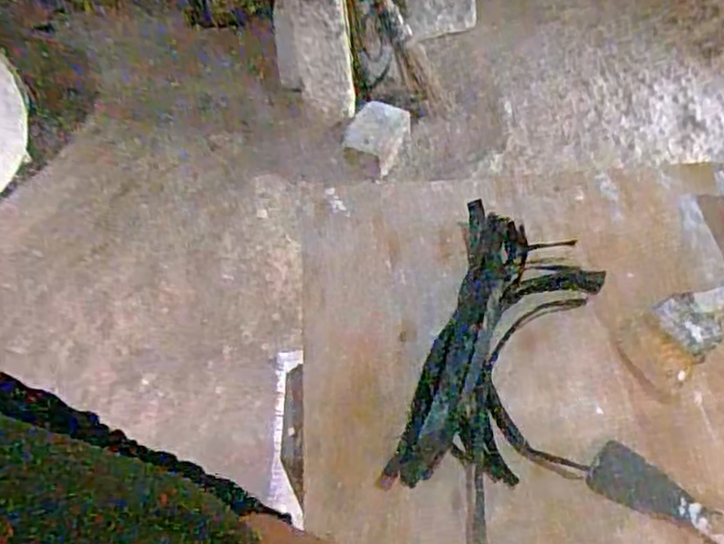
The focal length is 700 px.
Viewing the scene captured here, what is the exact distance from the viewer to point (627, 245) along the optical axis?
68.0 cm

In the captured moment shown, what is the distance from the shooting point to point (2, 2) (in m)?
2.274

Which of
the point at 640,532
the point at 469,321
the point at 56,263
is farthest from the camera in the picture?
the point at 56,263

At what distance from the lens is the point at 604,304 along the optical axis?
640mm

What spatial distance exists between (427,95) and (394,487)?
152.4cm

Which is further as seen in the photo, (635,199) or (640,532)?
(635,199)

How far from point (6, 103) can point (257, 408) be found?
100.9cm

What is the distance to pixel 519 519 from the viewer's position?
52.7 cm

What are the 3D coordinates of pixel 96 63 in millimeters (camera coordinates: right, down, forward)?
(-774, -613, 2220)

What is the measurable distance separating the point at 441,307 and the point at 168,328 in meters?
1.132

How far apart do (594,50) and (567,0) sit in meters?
0.237

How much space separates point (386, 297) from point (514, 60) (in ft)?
5.680

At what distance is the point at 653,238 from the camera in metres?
0.679

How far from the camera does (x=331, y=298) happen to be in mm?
687

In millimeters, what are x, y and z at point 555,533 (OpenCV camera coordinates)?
(150, 203, 517)

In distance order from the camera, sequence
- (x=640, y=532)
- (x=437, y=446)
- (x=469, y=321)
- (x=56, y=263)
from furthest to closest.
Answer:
(x=56, y=263)
(x=469, y=321)
(x=437, y=446)
(x=640, y=532)

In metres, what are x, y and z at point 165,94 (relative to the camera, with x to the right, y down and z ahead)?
(-0.564, -0.515, 2.156)

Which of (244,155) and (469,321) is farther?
(244,155)

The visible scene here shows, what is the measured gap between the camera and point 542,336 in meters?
0.623

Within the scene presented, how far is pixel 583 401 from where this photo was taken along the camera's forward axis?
0.581 m

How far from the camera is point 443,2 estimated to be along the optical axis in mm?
2125

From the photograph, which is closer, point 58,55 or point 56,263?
point 56,263

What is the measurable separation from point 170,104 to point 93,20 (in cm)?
40.2
